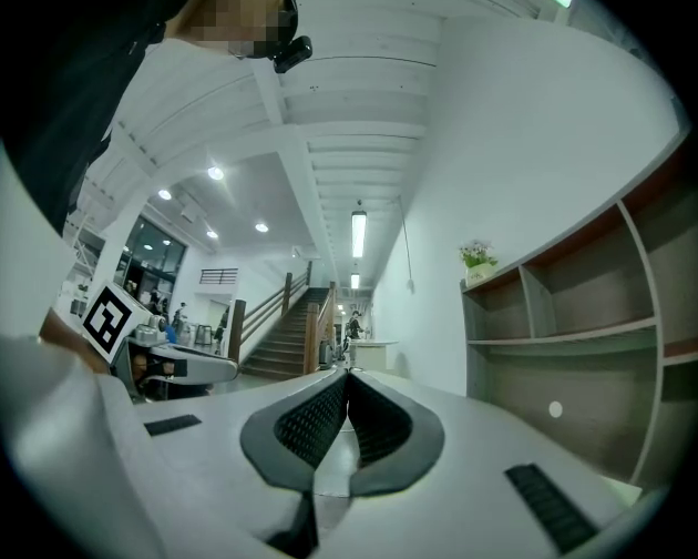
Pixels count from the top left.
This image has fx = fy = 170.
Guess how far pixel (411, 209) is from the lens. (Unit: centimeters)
Roughly 176.2 centimeters.
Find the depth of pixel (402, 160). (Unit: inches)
67.3 inches.
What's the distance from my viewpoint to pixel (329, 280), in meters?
4.224 meters from the camera.
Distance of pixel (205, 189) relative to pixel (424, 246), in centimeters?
The distance is about 328.4 centimeters.
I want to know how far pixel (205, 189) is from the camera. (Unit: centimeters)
About 203.0 centimeters from the camera.
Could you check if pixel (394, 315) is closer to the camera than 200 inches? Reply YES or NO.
YES
